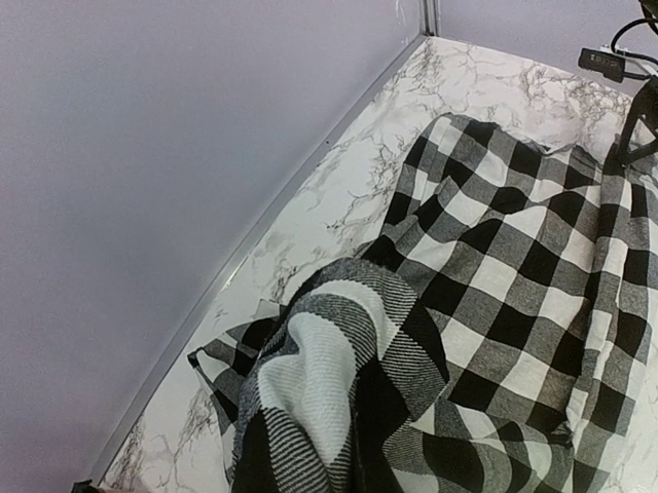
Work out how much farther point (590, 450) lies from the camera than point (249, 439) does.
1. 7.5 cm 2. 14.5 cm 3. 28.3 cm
2
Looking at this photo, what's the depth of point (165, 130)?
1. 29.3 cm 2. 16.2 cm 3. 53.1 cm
1
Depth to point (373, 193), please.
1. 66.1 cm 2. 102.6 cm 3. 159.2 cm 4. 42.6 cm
4
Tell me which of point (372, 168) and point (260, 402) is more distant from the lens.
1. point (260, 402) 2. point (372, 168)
2
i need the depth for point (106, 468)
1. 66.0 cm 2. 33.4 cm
2
